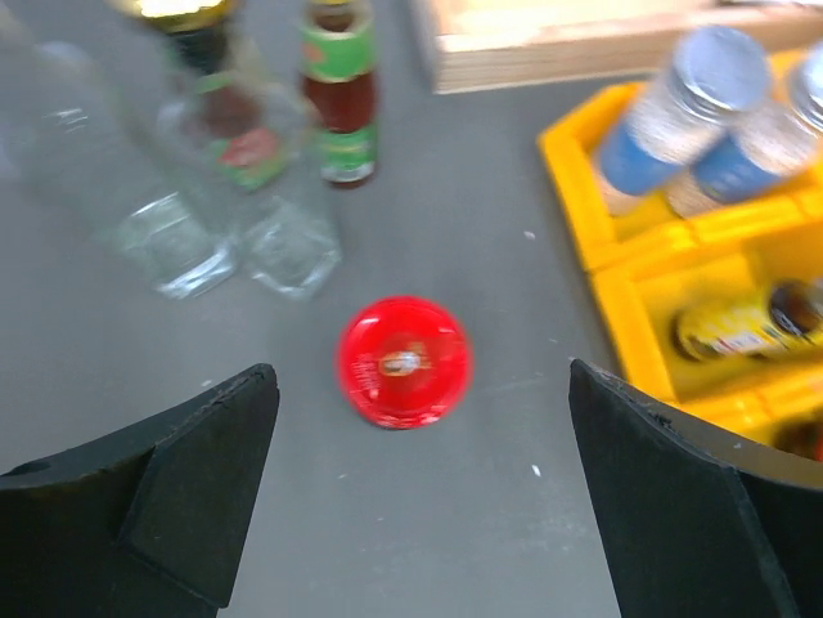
Measured at the fingertips, my distance to the red lid near (404,357) is 9.8 centimetres.
